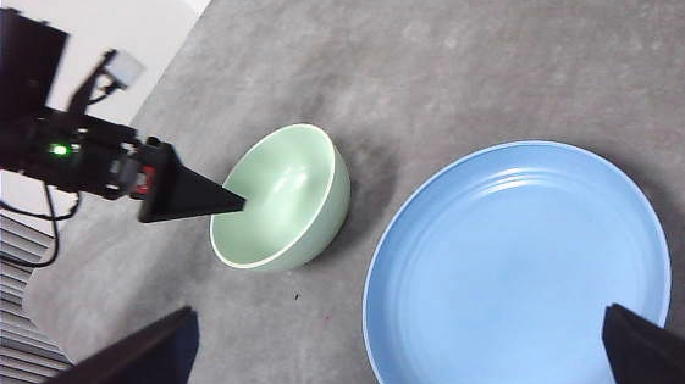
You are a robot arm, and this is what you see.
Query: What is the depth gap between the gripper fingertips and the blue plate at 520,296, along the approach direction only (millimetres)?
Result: 196
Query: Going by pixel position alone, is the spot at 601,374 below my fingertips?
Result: yes
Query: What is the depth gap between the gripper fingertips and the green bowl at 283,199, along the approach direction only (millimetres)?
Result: 389
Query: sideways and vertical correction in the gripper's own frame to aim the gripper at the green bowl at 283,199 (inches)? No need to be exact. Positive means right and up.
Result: (-4, -5)
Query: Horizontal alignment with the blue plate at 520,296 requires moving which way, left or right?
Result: right
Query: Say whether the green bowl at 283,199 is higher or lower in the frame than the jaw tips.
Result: higher
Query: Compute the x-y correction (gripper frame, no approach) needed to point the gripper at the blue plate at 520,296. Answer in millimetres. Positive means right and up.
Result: (75, -116)
